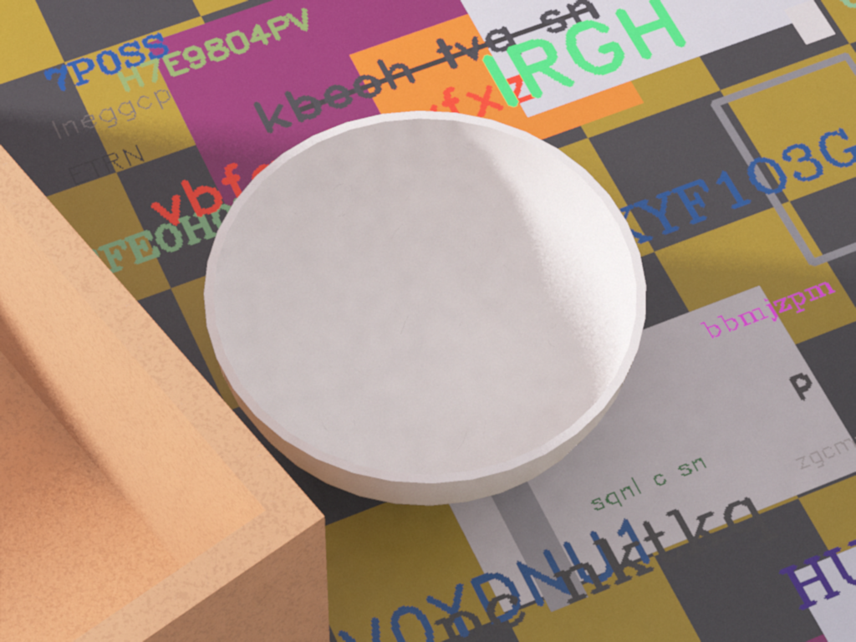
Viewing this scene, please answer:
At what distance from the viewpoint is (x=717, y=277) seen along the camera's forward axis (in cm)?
96.4

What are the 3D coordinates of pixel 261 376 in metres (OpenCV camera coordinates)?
(-0.055, 0.018, 0.914)

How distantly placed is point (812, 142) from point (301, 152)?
196 mm

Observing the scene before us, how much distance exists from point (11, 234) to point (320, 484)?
0.143 m

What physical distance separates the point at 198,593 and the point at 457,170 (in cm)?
22.8

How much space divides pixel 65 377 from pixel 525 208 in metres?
0.167

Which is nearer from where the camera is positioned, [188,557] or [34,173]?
[188,557]

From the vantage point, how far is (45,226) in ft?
2.715

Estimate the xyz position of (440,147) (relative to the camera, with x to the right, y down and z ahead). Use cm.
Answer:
(0.4, -5.8, 93.5)

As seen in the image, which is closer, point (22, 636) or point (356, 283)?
point (22, 636)

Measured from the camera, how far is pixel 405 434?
3.034 ft

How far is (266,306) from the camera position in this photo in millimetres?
928

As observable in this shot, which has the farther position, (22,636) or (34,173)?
(34,173)

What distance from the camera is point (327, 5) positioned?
102.5cm

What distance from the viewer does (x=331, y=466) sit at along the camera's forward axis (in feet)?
2.810

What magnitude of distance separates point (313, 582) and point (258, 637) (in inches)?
0.90

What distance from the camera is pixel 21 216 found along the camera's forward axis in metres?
0.829

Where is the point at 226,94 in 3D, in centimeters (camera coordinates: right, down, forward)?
(-7.2, -8.2, 100.3)

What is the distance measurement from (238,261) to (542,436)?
0.115 metres

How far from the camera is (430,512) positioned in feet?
2.999

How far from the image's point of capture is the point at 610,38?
40.12 inches
